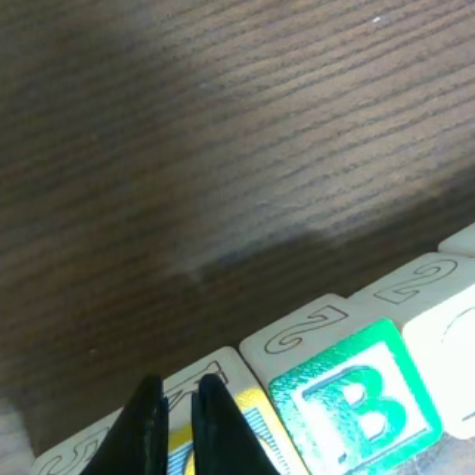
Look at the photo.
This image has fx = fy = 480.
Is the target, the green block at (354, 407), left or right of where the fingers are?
right
